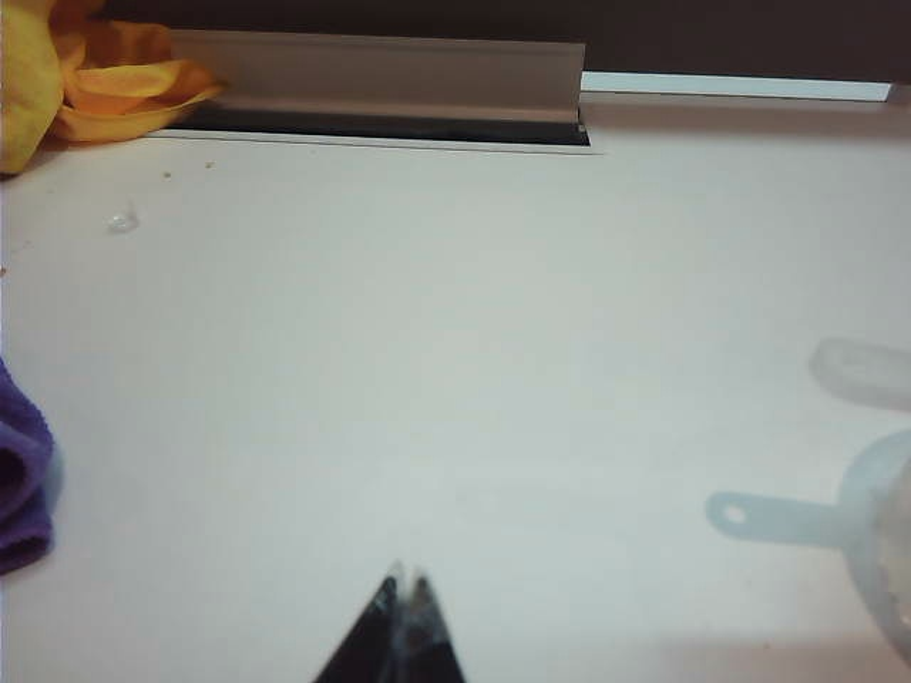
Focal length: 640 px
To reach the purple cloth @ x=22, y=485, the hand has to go left.
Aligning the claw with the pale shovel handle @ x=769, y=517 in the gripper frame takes 12.3 cm right and 9.8 cm down.
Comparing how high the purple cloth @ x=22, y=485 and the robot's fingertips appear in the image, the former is higher.
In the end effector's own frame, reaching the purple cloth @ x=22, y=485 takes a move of 14.7 cm left, 7.4 cm down and 10.7 cm forward.
